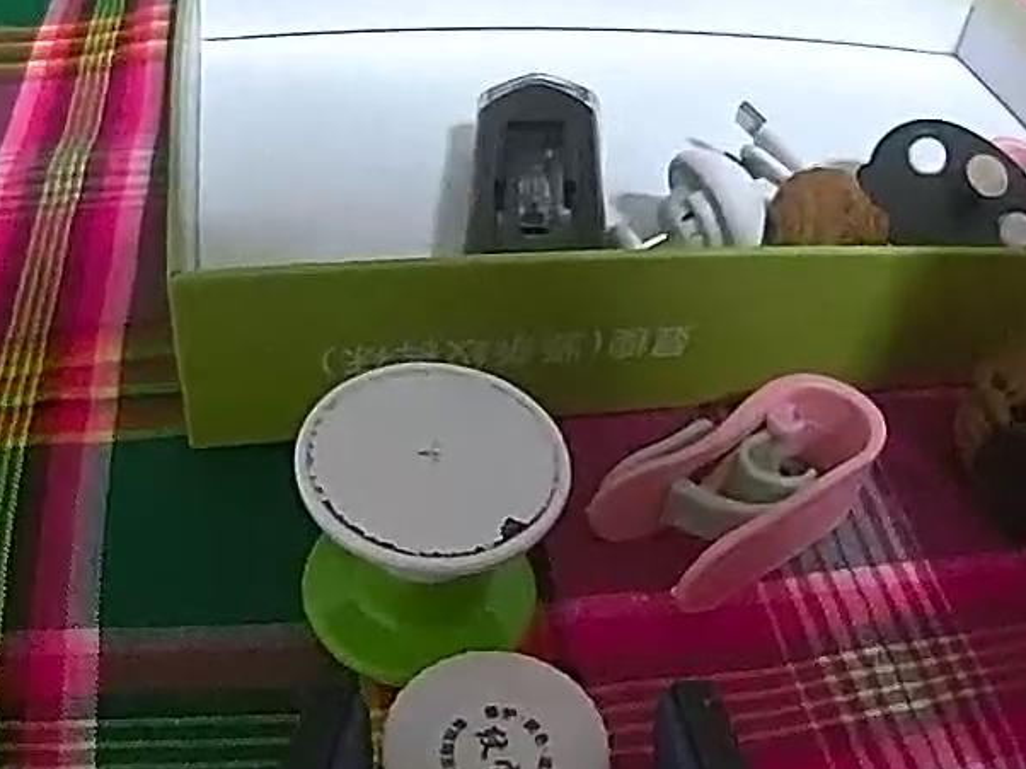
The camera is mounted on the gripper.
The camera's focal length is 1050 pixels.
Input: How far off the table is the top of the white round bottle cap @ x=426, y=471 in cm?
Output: about 3.2 centimeters
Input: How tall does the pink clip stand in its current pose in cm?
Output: about 1.8 centimeters
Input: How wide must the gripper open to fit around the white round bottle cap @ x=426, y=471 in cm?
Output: about 3.4 centimeters
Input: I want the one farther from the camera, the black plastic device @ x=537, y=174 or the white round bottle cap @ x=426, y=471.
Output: the black plastic device
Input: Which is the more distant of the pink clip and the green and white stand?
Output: the pink clip
